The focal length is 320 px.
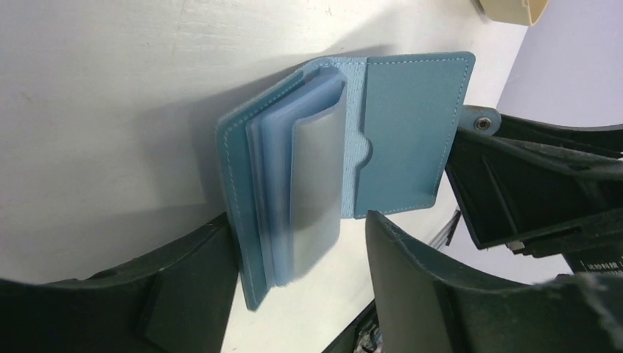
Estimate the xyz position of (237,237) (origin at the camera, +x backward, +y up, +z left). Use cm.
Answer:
(-12.8, -2.4, 3.0)

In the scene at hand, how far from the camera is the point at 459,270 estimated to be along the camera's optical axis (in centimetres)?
7.9

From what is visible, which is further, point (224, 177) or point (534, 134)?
point (534, 134)

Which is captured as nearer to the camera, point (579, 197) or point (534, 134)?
point (579, 197)

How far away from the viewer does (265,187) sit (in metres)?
0.129

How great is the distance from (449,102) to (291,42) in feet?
0.305

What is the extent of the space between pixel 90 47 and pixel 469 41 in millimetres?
327

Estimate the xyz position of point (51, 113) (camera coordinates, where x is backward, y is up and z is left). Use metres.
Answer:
(-0.085, 0.017, 0.069)

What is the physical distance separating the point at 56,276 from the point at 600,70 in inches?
26.09

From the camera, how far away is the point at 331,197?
152mm

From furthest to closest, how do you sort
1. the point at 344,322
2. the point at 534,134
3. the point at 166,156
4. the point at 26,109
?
1. the point at 344,322
2. the point at 534,134
3. the point at 166,156
4. the point at 26,109

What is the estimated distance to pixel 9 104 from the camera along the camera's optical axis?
0.078 m

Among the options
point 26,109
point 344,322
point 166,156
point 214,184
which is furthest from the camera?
point 344,322

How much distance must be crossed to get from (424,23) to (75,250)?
23.9cm

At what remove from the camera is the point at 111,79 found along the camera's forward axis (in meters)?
0.093

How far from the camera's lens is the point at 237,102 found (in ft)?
0.427

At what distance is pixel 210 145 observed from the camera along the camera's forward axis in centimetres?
12.8

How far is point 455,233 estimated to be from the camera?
0.709 metres

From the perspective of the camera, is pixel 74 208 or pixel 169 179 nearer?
pixel 74 208

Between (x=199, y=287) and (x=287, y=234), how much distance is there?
0.053 m

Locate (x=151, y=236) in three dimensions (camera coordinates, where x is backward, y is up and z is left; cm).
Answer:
(-12.3, -2.3, 6.2)

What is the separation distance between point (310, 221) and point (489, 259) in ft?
2.168

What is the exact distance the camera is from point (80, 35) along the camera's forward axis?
3.29 inches
